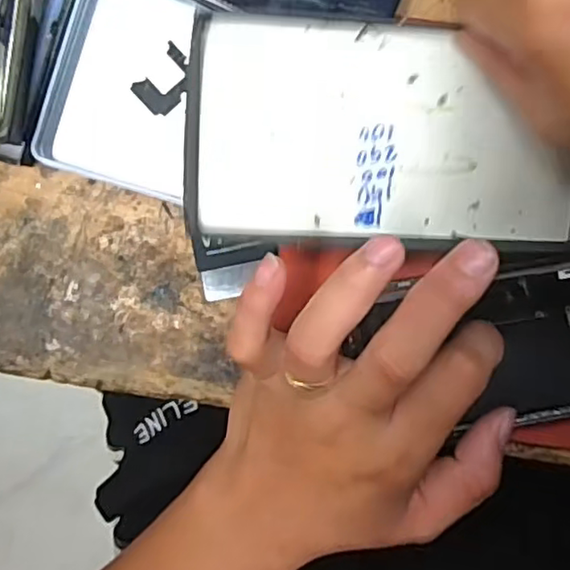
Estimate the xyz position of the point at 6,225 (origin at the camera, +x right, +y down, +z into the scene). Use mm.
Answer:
(-138, -32, 307)

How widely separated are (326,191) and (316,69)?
58 millimetres

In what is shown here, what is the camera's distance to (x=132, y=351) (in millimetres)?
317

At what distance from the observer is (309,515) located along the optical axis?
27.7cm

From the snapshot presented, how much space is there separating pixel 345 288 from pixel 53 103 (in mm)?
175

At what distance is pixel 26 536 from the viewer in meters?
1.129

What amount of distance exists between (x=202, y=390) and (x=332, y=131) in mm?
144

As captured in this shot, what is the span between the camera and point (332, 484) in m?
0.266

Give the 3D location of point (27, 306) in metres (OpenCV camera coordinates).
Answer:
(-0.127, 0.007, 0.314)

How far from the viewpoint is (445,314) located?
215mm

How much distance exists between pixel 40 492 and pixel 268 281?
1047 mm

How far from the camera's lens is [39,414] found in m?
1.118

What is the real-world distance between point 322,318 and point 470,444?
0.103m

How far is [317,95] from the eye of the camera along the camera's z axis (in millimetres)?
269

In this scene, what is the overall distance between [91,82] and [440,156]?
23.0 cm

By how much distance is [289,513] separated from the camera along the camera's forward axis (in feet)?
0.925

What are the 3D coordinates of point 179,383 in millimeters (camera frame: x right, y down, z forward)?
(-52, 45, 319)

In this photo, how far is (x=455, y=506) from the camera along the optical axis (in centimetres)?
27.8
